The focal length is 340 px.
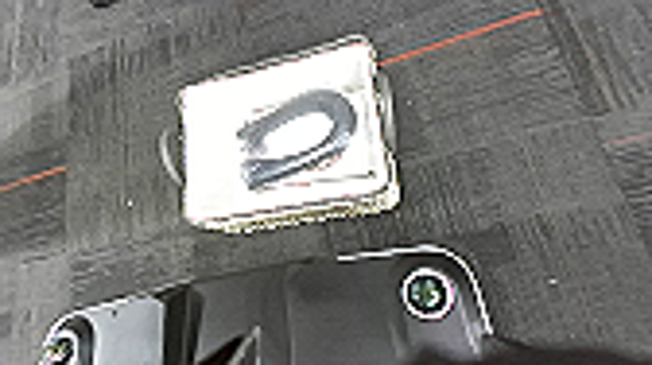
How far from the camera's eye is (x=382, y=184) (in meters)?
0.529

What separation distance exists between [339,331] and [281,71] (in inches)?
18.56

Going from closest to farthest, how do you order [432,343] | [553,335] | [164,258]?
[432,343], [553,335], [164,258]

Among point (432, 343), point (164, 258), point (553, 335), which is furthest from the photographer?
point (164, 258)

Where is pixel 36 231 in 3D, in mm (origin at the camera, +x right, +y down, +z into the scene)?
(-794, 129, 954)

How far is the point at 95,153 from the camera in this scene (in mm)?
954

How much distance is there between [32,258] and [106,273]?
0.893 ft

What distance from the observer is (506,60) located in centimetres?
68.9

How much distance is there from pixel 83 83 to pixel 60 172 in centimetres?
28.2

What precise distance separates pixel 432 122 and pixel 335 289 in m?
0.442

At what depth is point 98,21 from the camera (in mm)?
1074

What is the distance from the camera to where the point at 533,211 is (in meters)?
0.617

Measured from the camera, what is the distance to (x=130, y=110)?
3.125 ft

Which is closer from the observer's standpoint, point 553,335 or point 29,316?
point 553,335

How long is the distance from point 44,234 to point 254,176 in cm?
69.8

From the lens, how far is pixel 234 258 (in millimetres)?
766

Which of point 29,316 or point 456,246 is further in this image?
point 29,316

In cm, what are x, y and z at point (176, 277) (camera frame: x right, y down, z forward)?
(-33.0, 21.7, 79.7)

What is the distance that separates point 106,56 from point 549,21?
1165 mm

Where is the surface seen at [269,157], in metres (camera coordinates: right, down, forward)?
(-0.100, -0.060, 0.721)

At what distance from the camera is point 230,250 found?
2.536ft

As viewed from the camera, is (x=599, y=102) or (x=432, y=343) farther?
(x=599, y=102)

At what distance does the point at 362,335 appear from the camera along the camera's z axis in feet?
1.300
